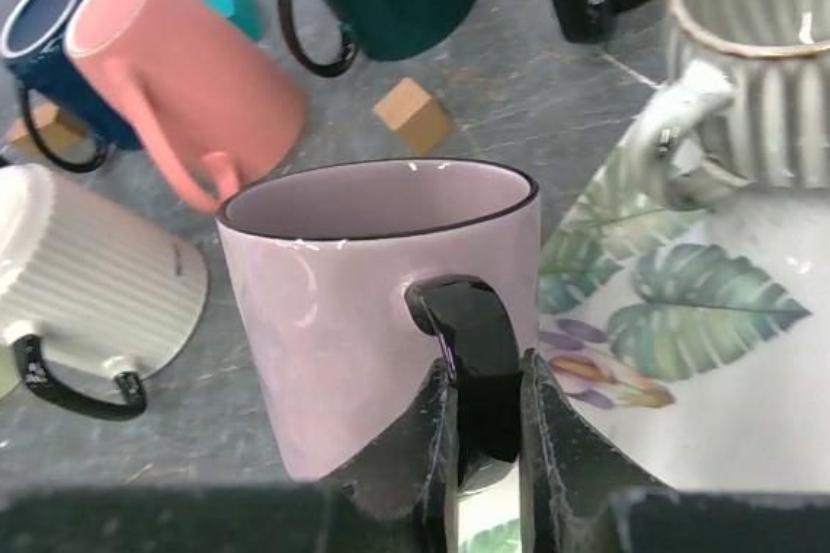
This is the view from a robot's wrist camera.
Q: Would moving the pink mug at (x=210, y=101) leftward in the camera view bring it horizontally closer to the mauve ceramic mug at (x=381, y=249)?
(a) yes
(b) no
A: b
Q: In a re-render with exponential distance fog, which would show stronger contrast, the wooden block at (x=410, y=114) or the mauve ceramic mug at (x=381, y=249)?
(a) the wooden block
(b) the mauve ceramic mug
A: b
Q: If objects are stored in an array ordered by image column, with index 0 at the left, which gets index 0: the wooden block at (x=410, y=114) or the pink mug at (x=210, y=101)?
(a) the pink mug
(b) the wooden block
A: a
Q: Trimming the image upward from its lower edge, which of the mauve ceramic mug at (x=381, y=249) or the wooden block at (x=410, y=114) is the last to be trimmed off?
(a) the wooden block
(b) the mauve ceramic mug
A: a
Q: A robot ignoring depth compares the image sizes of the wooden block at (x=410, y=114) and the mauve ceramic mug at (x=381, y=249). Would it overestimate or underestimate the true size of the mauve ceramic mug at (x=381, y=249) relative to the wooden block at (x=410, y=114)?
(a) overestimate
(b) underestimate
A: a
